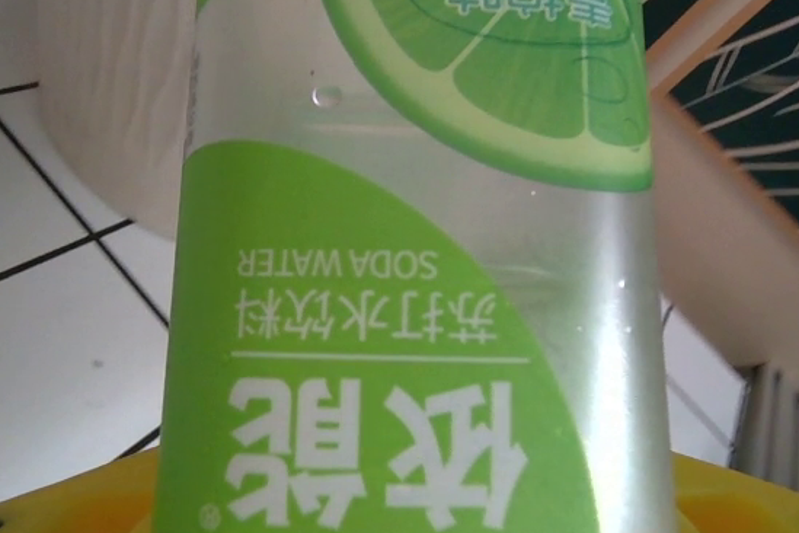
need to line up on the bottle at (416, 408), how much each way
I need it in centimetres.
right 0.0 cm, up 3.4 cm

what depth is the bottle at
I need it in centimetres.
5.5 cm

